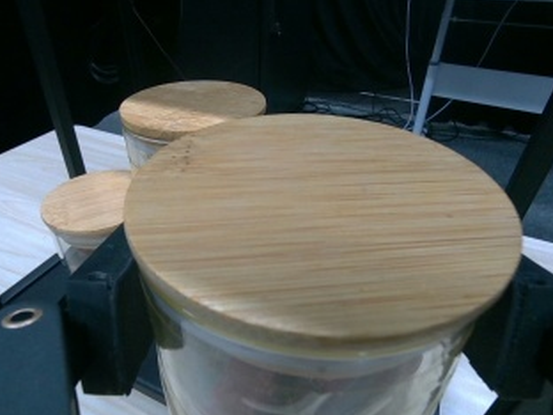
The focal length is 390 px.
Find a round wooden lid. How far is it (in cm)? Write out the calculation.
Pixel: (323, 234)
Endpoints: (128, 235), (520, 235)
Apparent span = 520 - 128 = 392 px
True span ≈ 6.8 cm
Distance from the camera = focal length * true span / apparent span = 390 * 6.8 / 392 = 6.8 cm
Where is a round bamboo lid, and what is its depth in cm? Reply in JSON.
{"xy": [84, 204], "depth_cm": 22.3}
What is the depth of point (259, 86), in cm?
162.3
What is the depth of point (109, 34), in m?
1.492
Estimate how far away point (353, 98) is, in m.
2.154
